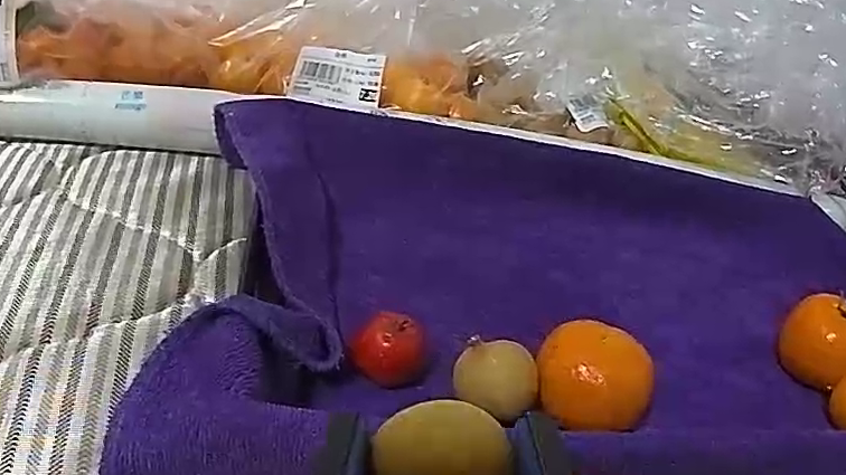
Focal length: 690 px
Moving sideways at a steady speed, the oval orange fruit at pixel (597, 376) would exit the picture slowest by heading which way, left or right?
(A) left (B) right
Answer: (A)
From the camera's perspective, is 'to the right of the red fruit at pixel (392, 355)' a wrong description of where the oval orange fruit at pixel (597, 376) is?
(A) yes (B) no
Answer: (B)
